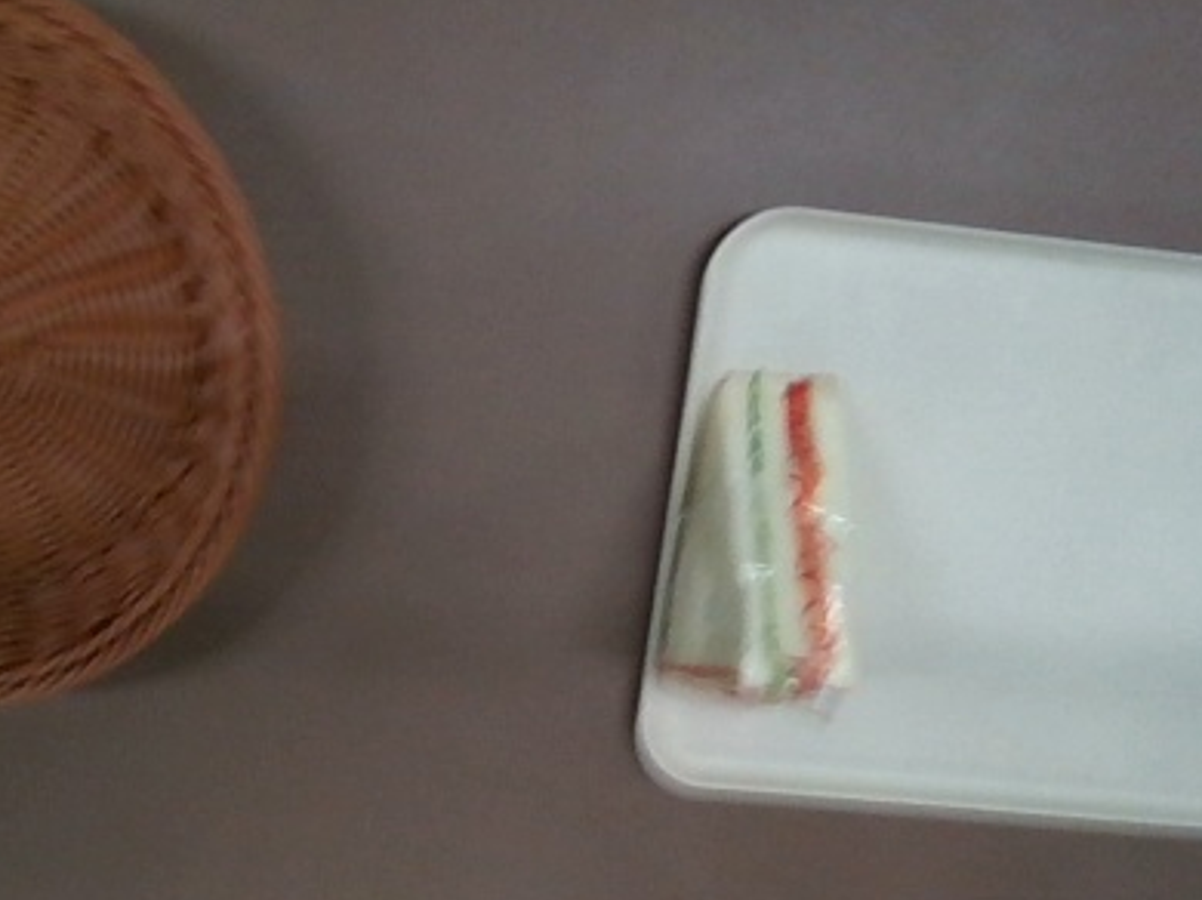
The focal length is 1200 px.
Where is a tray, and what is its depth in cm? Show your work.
Location: (1154, 577)
Edge pixels: (1033, 821), (1100, 248)
Span in pixels = √((1100 − 1033)² + (821 − 248)²) = 577 px
Real span ≈ 27.0 cm
Distance from the camera = focal length × real span / span in pixels = 1200 × 27.0 / 577 = 56.2 cm
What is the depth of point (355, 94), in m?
0.49
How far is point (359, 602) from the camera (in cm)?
54.5
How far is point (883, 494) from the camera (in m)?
0.54
